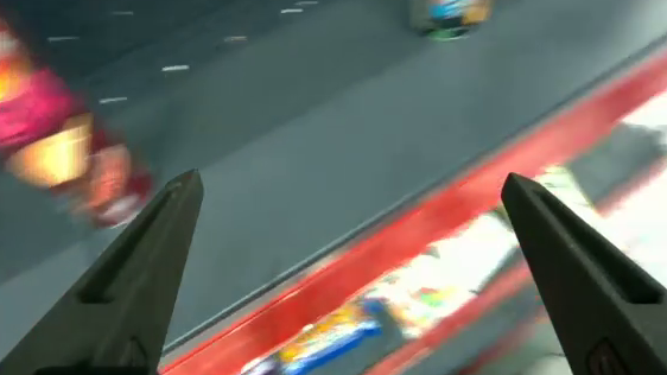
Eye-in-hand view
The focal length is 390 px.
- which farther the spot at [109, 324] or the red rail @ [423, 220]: the red rail @ [423, 220]
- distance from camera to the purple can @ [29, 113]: 0.23 m
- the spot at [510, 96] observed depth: 0.33 m
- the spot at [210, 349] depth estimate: 0.25 m
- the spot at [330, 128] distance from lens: 0.34 m
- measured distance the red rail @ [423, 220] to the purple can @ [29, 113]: 0.26 m
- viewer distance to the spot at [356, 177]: 0.31 m
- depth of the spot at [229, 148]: 0.35 m
